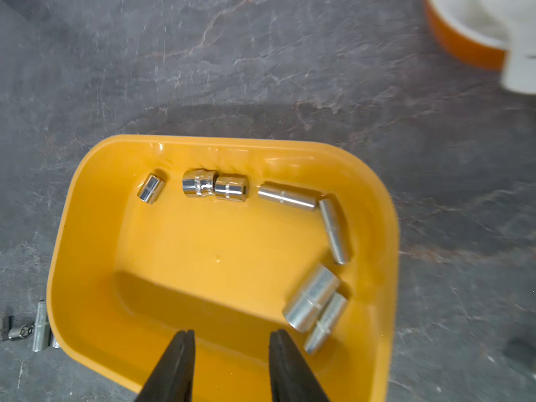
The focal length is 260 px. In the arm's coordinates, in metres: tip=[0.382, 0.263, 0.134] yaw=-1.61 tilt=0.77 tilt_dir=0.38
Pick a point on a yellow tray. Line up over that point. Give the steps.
Yellow tray: pixel (201, 265)
Going straight down, the gripper lands at: (287, 300)
Error right in the picture ≈ -0.076 m
Error up in the picture ≈ 0.024 m
Picture right, in the arm's axes = (cos(yaw), sin(yaw)) = (cos(-1.61), sin(-1.61)) = (-0.039, -0.999)
Picture up, in the arm's axes = (-sin(yaw), cos(yaw)) = (0.999, -0.039)
Move = error right · picture right + error up · picture up = -0.076 · (-0.039, -0.999) + 0.024 · (0.999, -0.039) = (0.027, 0.075) m
Goal = tip + move = (0.382, 0.263) + (0.027, 0.075) = (0.409, 0.338) m
Length of the move = √(0.027² + 0.075²) = 0.080 m
Already lined up (within 0.02 m)? 0.080 ≥ 0.02, so no
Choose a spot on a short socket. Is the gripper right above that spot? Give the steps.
Short socket: pixel (198, 179)
Going straight down, the gripper lands at: (287, 300)
Error right in the picture ≈ -0.069 m
Error up in the picture ≈ 0.093 m
Picture right, in the arm's axes = (cos(yaw), sin(yaw)) = (cos(-1.61), sin(-1.61)) = (-0.039, -0.999)
Picture up, in the arm's axes = (-sin(yaw), cos(yaw)) = (0.999, -0.039)
Move = error right · picture right + error up · picture up = -0.069 · (-0.039, -0.999) + 0.093 · (0.999, -0.039) = (0.096, 0.065) m
Goal = tip + move = (0.382, 0.263) + (0.096, 0.065) = (0.478, 0.328) m
Length of the move = √(0.096² + 0.065²) = 0.116 m
Lined up (within 0.02 m)? 0.116 ≥ 0.02, so no
